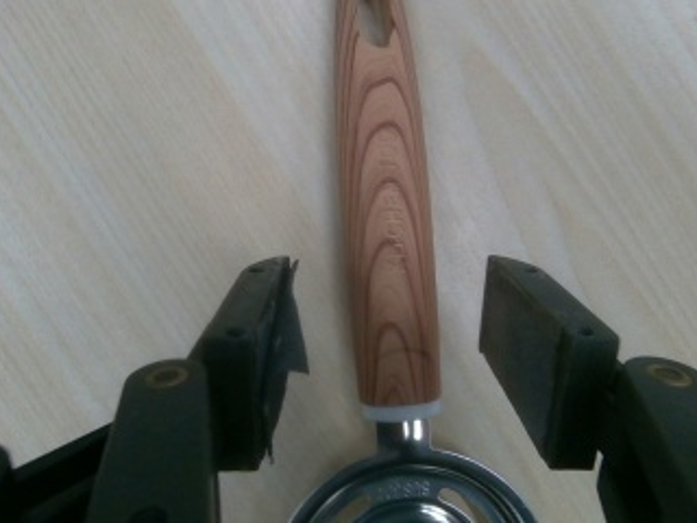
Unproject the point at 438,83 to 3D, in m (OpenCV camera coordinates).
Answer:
(0.026, -0.051, 0.136)

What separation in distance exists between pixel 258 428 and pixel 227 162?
8.5 cm

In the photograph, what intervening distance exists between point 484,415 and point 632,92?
10.3cm

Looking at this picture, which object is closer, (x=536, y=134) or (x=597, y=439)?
(x=597, y=439)

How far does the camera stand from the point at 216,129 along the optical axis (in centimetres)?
13.4

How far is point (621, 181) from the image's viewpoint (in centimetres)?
13.8

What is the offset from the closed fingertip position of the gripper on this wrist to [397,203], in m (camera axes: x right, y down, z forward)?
(0.004, -0.021, 0.007)

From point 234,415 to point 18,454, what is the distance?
103mm

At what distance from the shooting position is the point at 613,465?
0.065m

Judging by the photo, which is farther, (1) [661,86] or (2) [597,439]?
(1) [661,86]

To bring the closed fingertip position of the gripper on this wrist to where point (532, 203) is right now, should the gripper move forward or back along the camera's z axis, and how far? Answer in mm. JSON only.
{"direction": "forward", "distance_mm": 24}

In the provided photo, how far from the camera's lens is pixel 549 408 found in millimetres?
72

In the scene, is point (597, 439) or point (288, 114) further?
point (288, 114)

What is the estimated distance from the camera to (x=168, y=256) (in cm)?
13.3

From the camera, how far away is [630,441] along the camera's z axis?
0.199ft

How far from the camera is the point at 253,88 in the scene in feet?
0.440

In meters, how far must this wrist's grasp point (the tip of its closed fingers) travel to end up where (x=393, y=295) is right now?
0.008

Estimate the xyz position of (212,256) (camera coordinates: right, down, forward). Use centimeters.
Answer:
(-3.8, -0.2, 13.4)

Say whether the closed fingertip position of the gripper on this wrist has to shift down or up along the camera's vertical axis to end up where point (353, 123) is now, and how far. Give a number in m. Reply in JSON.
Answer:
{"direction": "up", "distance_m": 0.042}

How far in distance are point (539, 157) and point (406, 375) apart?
0.241 ft

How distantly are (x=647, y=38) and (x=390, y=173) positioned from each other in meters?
0.090

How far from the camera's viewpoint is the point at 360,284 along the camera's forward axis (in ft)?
0.399

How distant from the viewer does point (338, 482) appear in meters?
0.120

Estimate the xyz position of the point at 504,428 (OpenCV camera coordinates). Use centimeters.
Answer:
(4.5, 4.8, 13.6)

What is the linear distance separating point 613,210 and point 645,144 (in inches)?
0.85
